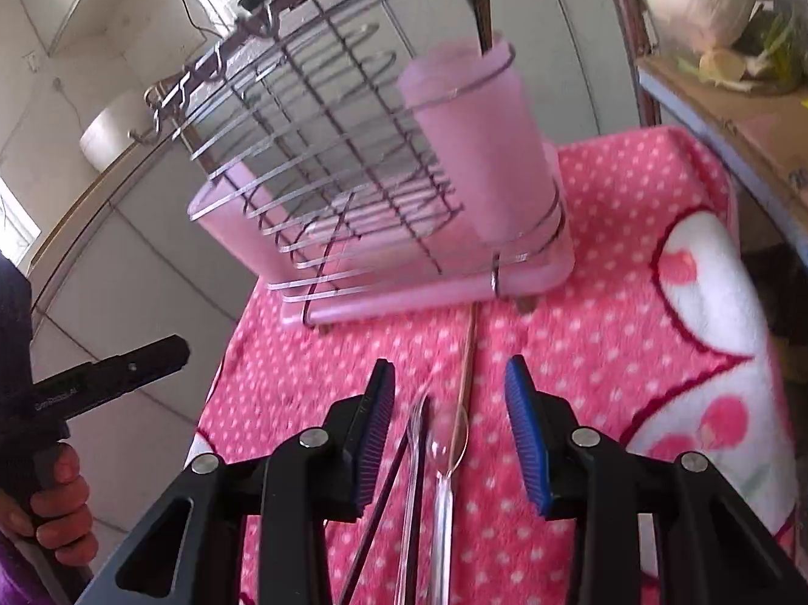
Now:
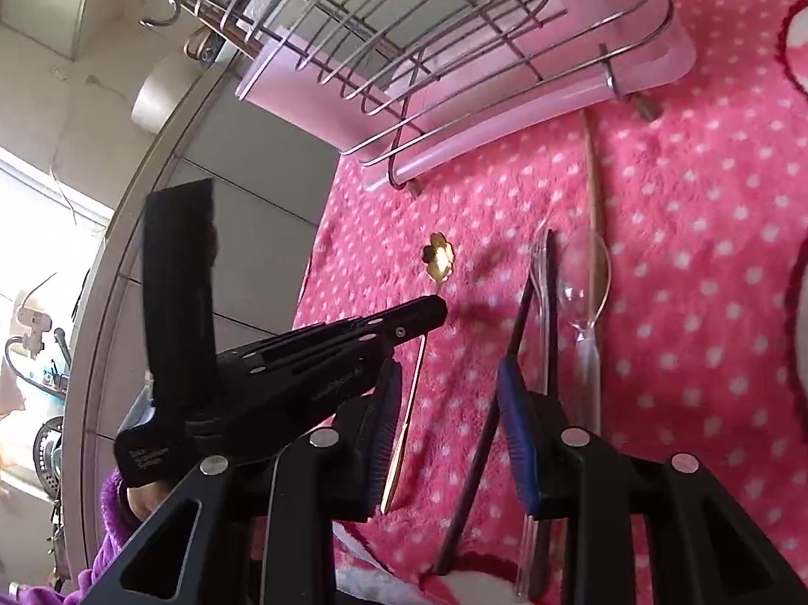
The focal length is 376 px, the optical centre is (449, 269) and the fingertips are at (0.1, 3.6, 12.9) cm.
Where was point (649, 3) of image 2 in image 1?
[541, 226]
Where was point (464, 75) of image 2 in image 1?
[380, 258]
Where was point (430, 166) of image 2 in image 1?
[339, 318]
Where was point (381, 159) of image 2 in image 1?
[299, 300]
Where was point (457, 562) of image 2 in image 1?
out of view
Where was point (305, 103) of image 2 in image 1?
[245, 241]
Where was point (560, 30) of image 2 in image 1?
[464, 239]
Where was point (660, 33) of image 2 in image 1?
[547, 247]
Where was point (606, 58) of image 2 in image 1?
[496, 267]
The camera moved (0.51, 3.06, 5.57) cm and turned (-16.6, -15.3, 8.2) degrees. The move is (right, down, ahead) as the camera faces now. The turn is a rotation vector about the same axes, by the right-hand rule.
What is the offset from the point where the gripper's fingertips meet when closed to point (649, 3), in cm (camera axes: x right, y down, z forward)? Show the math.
Match in image 1: (541, 226)
Lens distortion: too large to triangulate
Estimated depth ≈ 12.5 cm
Right of the camera ≈ 9.5 cm
Down from the camera ≈ -12.7 cm
Offset = (right, down, depth) - fingertips = (9.5, -12.7, 12.5) - (0.1, 3.6, 12.9) = (9.4, -16.3, -0.4) cm
Between the fingers? no
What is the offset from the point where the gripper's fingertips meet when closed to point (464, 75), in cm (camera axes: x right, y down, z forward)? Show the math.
Match in image 1: (380, 258)
Lens distortion: too large to triangulate
Estimated depth ≈ 24.9 cm
Right of the camera ≈ 1.1 cm
Down from the camera ≈ -14.3 cm
Offset = (right, down, depth) - fingertips = (1.1, -14.3, 24.9) - (0.1, 3.6, 12.9) = (1.0, -17.9, 12.0) cm
Between the fingers? no
